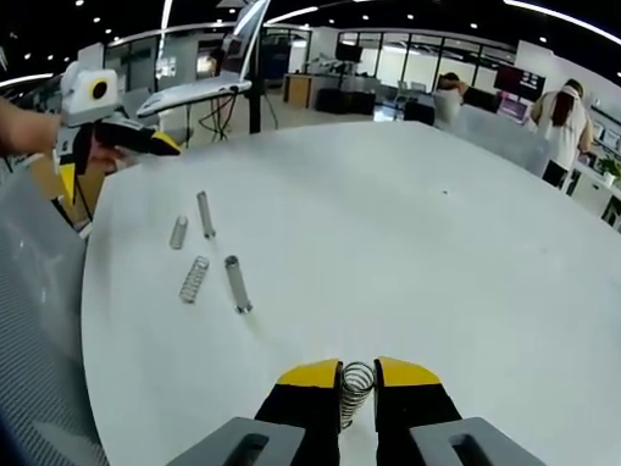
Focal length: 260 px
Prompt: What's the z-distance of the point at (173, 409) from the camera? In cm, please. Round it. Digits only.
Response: 14

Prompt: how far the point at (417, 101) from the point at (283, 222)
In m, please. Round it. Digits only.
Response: 5.08

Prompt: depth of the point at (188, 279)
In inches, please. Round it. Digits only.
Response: 10

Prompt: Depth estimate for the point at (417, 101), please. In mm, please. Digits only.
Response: 4229

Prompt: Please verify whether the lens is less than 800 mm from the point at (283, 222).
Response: yep

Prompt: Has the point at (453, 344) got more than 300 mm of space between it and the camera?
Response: nope

